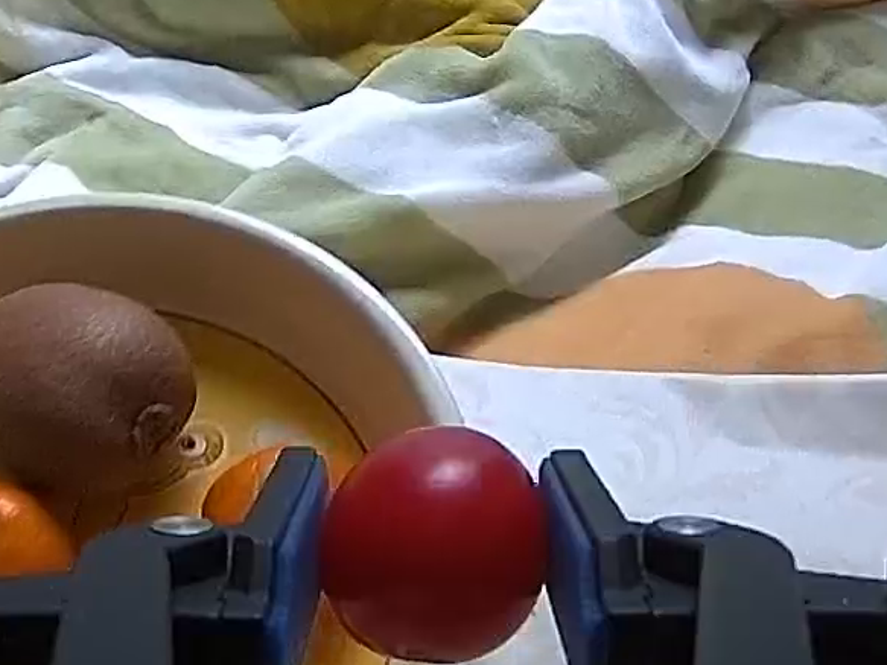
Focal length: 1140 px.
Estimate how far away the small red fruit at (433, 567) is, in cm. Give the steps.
True size: about 2.7 cm
Edges: (433, 426), (433, 661)
Size in the image = 661 - 426 = 235 px
Distance from the camera = focal length * true size / size in the image = 1140 * 2.7 / 235 = 13.1 cm
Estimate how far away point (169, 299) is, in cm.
28.6
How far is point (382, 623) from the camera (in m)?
0.122
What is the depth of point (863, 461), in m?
0.266
